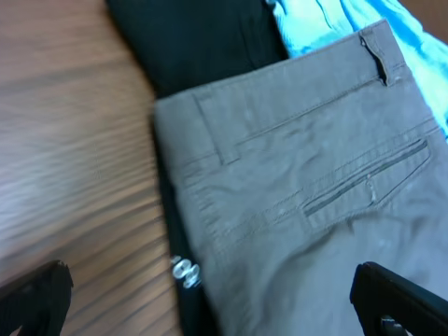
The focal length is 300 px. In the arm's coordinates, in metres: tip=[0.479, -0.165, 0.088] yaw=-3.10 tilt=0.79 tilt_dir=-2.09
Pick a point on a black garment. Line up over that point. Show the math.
Black garment: at (196, 38)
Spot straight below the gripper: (133, 256)
Offset right in the picture ≈ 0.024 m
Offset up in the picture ≈ 0.135 m
Picture right, in the arm's axes = (cos(yaw), sin(yaw)) = (cos(-3.10), sin(-3.10)) = (-0.999, -0.042)
Picture up, in the arm's axes = (-sin(yaw), cos(yaw)) = (0.042, -0.999)
Move = offset right × picture right + offset up × picture up = 0.024 × (-0.999, -0.042) + 0.135 × (0.042, -0.999) = (-0.018, -0.136) m
Target = tip + move = (0.479, -0.165) + (-0.018, -0.136) = (0.461, -0.301) m
Distance to move = √((-0.018)² + (-0.136)²) = 0.137 m
Lined up already (within 0.02 m)? 0.137 ≥ 0.02, so no
